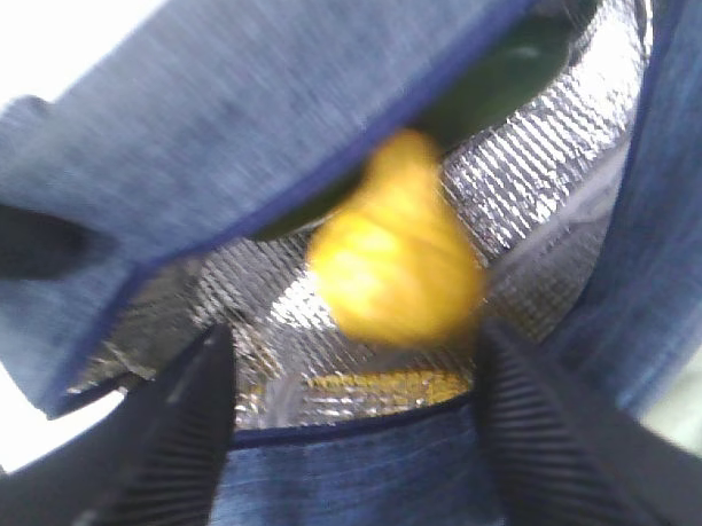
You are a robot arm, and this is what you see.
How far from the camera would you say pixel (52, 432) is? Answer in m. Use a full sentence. Pixel (52, 432) lies at roughly 0.328 meters from the camera.
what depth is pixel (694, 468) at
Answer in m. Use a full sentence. From where the picture was taken, pixel (694, 468) is about 0.069 meters away.
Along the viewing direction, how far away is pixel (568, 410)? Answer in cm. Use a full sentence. The distance between the lens and pixel (568, 410) is 8.3 centimeters.
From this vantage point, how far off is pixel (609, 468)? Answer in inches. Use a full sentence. Along the camera's viewing axis, pixel (609, 468) is 2.7 inches out.
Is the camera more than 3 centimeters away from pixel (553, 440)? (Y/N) Y.
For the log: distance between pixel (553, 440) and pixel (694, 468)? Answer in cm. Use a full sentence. Between pixel (553, 440) and pixel (694, 468), the distance is 1.8 centimeters.
